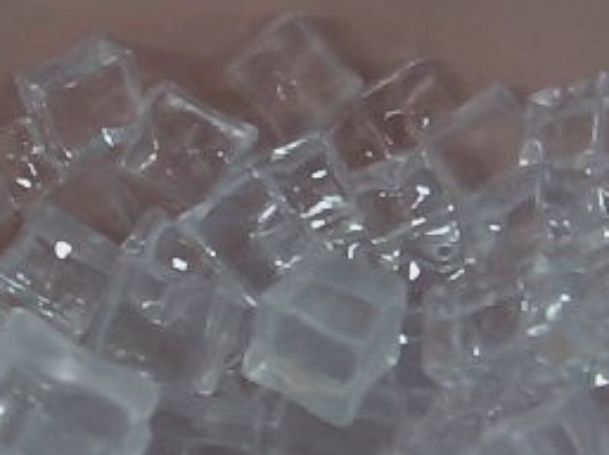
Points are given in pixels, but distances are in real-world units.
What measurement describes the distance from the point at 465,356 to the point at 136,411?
0.222 ft

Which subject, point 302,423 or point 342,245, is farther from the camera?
point 342,245

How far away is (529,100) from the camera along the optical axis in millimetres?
241

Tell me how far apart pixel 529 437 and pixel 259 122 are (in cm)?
11.2

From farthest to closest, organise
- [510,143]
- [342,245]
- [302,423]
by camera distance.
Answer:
[510,143], [342,245], [302,423]

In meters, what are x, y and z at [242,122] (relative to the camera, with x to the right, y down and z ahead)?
(-0.014, -0.024, 0.251)

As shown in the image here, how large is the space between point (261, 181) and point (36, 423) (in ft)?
0.264

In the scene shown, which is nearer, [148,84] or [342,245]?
[342,245]

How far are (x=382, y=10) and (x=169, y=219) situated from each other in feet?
0.239

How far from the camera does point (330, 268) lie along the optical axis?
20.9cm

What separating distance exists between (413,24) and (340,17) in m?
0.017

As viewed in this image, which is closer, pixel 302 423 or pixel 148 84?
pixel 302 423

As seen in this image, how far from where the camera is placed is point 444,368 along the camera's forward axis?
0.203m

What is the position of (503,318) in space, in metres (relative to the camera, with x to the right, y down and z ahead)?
(0.037, 0.017, 0.210)

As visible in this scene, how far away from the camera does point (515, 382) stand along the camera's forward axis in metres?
0.201

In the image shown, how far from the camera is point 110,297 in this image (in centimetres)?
20.9

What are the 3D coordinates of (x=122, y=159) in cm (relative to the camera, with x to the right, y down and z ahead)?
(-4.0, -1.5, 24.1)

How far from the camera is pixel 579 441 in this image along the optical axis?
182 mm

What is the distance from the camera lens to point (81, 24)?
0.250 m

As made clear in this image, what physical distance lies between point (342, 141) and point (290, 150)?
22 mm

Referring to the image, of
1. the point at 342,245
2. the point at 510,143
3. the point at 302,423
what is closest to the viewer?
the point at 302,423

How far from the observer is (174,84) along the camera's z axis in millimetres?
261

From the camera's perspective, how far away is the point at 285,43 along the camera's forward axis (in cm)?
26.1
